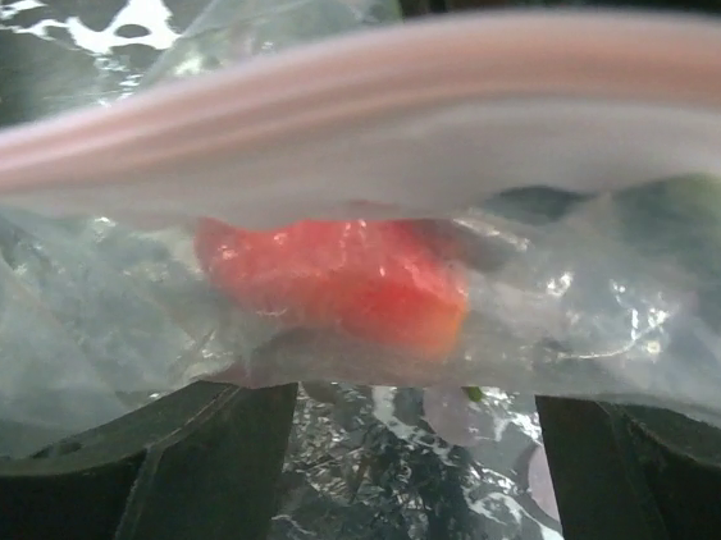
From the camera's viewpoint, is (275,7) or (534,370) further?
(275,7)

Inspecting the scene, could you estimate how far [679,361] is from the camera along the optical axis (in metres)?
0.181

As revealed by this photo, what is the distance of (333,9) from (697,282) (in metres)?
0.159

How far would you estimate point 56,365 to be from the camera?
15.0 cm

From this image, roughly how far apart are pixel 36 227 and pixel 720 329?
21.9 centimetres

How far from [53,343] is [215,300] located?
4.1 cm

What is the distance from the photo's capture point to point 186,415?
0.094 meters

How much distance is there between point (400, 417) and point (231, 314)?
0.189 ft

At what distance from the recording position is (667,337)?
0.181 meters

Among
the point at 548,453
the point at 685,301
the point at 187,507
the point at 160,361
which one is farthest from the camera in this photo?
the point at 685,301

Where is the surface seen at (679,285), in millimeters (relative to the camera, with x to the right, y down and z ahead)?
(113, 6, 184)

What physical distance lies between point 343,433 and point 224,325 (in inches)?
1.80

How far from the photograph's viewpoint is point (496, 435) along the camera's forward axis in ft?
0.553

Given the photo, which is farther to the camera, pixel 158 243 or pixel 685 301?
pixel 685 301

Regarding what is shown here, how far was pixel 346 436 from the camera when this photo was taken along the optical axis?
0.161 meters

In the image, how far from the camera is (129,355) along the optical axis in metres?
0.154

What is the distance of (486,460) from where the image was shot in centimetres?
16.7

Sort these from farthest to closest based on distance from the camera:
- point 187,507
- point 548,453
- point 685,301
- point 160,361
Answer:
point 685,301
point 160,361
point 548,453
point 187,507

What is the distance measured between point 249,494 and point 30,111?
125mm

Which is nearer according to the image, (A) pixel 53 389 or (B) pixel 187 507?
(B) pixel 187 507

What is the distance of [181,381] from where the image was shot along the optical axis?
0.510 feet

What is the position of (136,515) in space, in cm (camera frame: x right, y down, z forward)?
(-2.7, 3.0, 7.1)

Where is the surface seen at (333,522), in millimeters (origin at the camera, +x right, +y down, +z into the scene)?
(-7, 71, 155)
